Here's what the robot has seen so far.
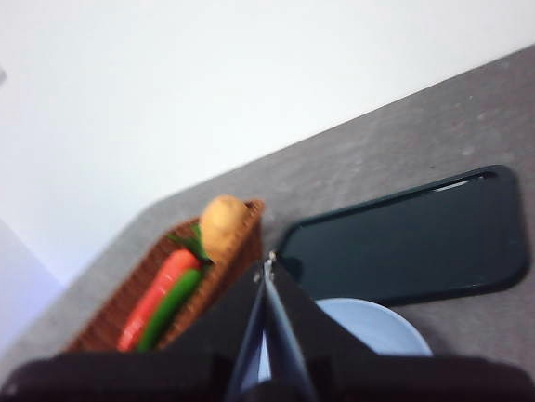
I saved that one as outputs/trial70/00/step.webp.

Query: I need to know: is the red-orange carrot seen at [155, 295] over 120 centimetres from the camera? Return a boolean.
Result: false
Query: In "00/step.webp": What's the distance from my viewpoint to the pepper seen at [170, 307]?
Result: 47.6 centimetres
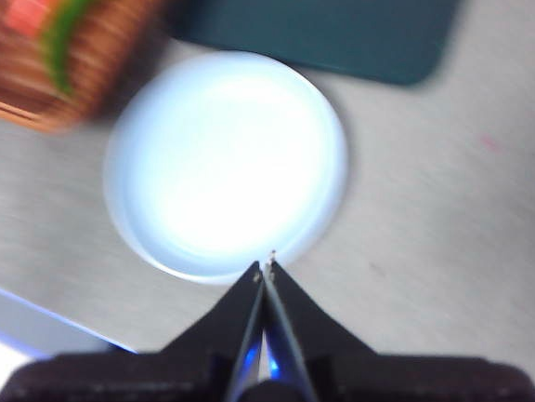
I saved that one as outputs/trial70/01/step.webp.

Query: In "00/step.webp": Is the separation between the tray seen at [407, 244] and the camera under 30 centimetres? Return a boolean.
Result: false
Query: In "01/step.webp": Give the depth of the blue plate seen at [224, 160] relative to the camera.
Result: 37.4 centimetres
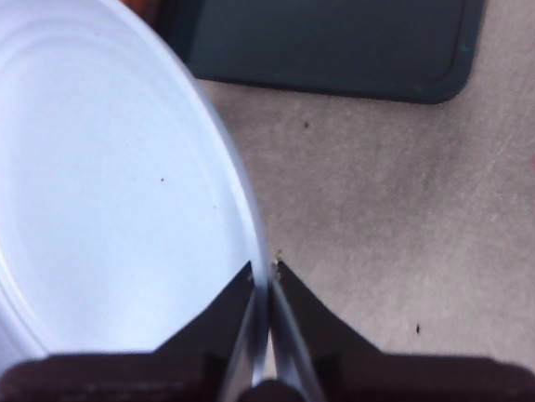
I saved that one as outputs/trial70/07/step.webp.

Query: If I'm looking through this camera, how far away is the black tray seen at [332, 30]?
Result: 32.6 centimetres
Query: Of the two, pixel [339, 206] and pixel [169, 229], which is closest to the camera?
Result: pixel [169, 229]
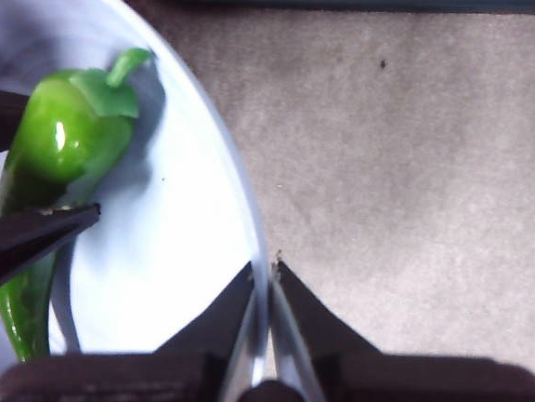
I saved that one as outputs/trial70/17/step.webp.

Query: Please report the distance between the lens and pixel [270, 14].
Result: 24.4 centimetres
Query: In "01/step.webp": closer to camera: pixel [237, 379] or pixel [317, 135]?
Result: pixel [237, 379]
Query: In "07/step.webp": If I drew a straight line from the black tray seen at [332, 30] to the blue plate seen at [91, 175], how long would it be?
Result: 23.2 centimetres
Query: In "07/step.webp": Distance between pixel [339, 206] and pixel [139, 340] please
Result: 17.6 centimetres
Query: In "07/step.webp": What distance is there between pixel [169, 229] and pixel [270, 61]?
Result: 22.1 centimetres
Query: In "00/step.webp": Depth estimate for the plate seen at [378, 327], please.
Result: 31.6 centimetres
